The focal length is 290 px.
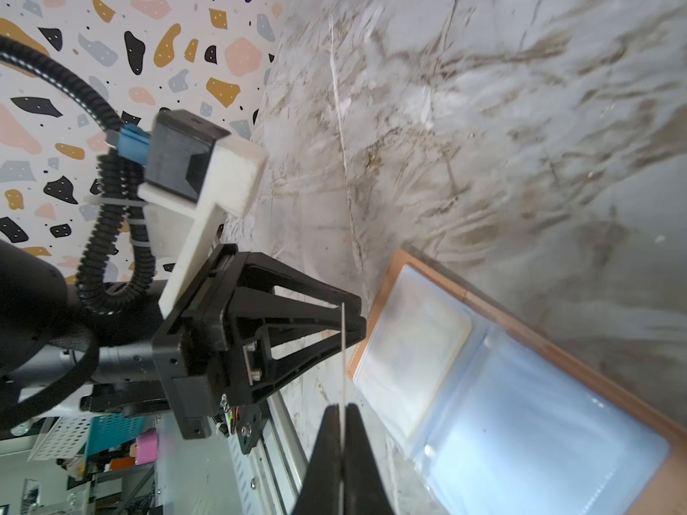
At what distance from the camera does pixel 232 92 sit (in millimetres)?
518

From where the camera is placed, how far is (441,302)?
0.576 ft

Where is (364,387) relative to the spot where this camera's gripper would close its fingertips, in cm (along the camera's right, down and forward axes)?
(1.5, 3.8, 11.5)

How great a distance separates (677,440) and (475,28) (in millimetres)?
221

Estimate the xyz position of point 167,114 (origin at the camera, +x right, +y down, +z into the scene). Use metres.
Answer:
(-0.072, -0.054, 0.117)

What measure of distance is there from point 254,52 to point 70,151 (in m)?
0.33

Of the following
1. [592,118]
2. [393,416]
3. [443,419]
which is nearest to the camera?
[592,118]

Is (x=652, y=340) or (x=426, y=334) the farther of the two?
(x=426, y=334)

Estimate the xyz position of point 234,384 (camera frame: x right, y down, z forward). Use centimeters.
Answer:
(-6.0, 6.5, 15.9)

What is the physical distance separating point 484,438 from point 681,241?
0.11 metres

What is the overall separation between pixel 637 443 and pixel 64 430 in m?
0.97

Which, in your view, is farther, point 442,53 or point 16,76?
point 16,76

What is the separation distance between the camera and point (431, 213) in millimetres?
197

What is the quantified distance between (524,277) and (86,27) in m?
0.61

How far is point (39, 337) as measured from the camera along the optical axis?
12.9 cm

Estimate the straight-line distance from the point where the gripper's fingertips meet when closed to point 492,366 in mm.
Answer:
95

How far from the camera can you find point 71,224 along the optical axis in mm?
499

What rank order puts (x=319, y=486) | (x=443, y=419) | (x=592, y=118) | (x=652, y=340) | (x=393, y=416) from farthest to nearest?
(x=393, y=416), (x=443, y=419), (x=592, y=118), (x=652, y=340), (x=319, y=486)

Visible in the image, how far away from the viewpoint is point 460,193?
183mm

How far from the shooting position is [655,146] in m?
0.12

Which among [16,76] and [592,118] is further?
[16,76]

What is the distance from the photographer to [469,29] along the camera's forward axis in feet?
0.63

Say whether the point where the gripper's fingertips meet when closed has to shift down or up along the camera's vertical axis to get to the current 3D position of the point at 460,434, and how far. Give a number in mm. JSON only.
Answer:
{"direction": "down", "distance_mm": 39}

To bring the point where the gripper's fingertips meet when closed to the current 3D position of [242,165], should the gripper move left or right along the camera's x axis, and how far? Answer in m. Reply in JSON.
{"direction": "left", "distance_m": 0.043}

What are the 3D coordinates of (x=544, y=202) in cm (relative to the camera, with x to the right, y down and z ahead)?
(10.2, -2.6, 14.6)

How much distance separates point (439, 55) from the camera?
20.9 centimetres

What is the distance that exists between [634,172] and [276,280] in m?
0.18
